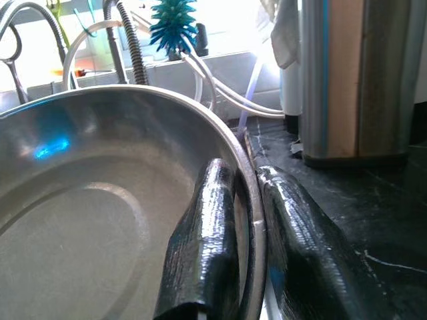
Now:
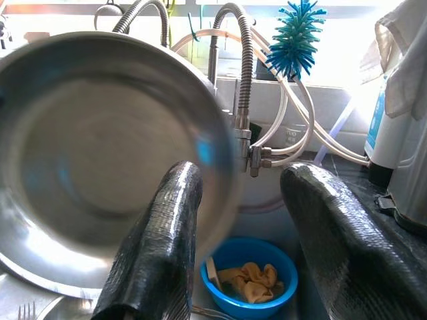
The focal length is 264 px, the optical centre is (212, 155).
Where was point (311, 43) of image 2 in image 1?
[188, 14]
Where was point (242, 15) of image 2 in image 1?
[120, 1]
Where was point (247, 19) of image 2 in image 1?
[125, 3]
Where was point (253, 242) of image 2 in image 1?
hidden
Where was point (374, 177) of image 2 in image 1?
[290, 126]
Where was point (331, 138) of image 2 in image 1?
[248, 101]
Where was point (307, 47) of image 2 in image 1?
[185, 19]
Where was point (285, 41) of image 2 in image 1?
[164, 18]
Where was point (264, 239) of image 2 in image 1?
hidden
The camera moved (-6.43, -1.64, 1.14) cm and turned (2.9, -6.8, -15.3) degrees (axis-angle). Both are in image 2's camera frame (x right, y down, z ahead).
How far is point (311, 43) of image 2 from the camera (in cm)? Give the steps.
In image 1: (188, 14)
Lens distortion: small
Corrected for the turn = (188, 14) rotated by (-2.9, 6.8, 15.3) degrees = (255, 33)
Disparity in x = 255 - 311 = -56 px
Pixels from centre = 255 - 212 = 43 px
Depth = (focal length · move right - pixels from centre · move ahead) / disparity = (264 · (-6.43) - 43 · 1.14) / (-56) = (-1697.52 - 49.02) / (-56) = -1746.54 / (-56) = 31.2 cm
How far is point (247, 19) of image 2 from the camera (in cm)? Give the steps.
In image 1: (125, 3)
Lens distortion: small
Corrected for the turn = (125, 3) rotated by (-2.9, 6.8, 15.3) degrees = (199, 11)
Disparity in x = 199 - 247 = -48 px
Pixels from centre = 199 - 212 = -13 px
Depth = (focal length · move right - pixels from centre · move ahead) / disparity = (264 · (-6.43) - (-13) · 1.14) / (-48) = (-1697.52 - (-14.82)) / (-48) = -1682.7 / (-48) = 35.1 cm
